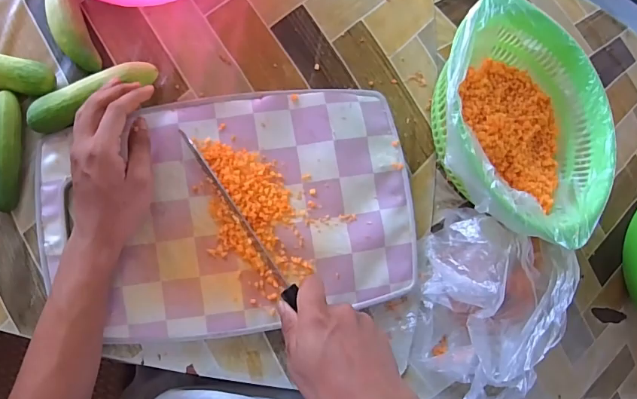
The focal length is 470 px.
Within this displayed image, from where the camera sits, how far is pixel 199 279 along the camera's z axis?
15.92 inches

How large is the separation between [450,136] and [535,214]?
0.103 m

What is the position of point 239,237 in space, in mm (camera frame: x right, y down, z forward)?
(-72, 35, 419)

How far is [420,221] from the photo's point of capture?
0.496 m

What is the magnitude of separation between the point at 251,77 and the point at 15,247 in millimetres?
292

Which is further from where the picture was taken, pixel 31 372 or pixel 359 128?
pixel 359 128

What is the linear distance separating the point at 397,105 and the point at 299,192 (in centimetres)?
15.5

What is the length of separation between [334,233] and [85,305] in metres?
0.235

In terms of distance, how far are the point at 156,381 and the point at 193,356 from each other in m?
0.098

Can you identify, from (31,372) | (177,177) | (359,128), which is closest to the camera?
(31,372)

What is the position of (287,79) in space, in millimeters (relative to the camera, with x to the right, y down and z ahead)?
(-28, -122, 466)

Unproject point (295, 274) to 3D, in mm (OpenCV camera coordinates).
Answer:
(-21, 70, 431)

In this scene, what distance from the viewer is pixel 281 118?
446 mm

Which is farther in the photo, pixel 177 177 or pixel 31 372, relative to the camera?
pixel 177 177

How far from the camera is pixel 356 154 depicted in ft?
1.497

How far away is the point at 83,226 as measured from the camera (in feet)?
1.135

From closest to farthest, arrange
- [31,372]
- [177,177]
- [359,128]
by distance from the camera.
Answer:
[31,372] → [177,177] → [359,128]

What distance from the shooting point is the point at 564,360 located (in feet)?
1.792

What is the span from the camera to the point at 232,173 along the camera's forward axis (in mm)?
423

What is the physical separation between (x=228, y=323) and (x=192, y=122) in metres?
0.192

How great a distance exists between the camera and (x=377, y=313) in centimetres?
46.1

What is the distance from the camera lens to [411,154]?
49.7 cm
